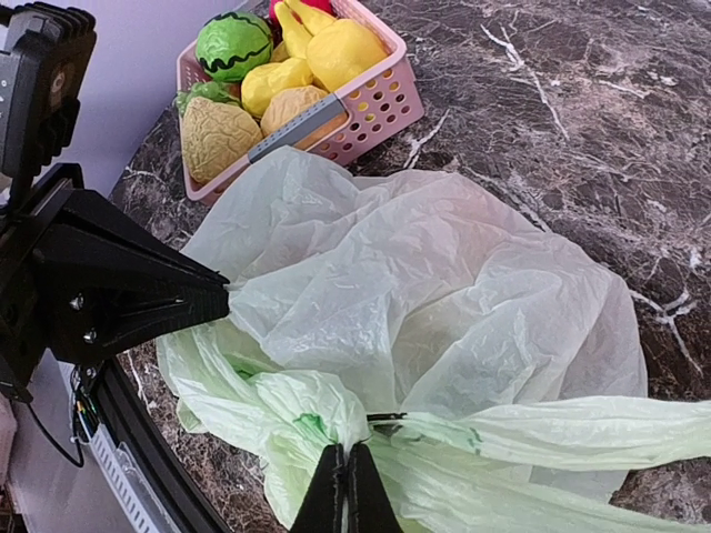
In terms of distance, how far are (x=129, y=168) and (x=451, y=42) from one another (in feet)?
1.70

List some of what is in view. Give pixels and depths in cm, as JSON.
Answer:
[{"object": "knot", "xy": [333, 413], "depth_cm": 10.3}, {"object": "stretched handle strip", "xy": [578, 431], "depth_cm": 13.7}, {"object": "pink basket", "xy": [382, 102], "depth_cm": 28.0}, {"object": "green striped ball", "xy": [233, 44], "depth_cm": 31.5}]

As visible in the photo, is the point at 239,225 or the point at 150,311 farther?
the point at 239,225

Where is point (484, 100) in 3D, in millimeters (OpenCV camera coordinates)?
(121, -144, 293)

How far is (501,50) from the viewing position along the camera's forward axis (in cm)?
30.1

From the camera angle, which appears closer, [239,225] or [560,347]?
[560,347]

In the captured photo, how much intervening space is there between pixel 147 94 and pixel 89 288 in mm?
586

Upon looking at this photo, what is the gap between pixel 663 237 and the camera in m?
0.20

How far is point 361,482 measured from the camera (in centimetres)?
7.2

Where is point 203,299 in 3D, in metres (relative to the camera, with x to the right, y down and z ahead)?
(-0.056, 0.013, 0.143)

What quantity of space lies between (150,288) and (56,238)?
4.2 centimetres

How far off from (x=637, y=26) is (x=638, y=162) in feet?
0.56

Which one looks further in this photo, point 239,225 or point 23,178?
point 239,225

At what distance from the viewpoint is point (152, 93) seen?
0.57 m

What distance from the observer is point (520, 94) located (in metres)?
0.28

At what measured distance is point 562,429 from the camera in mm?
138

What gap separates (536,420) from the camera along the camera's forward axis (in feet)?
0.45

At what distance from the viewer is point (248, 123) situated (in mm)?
287
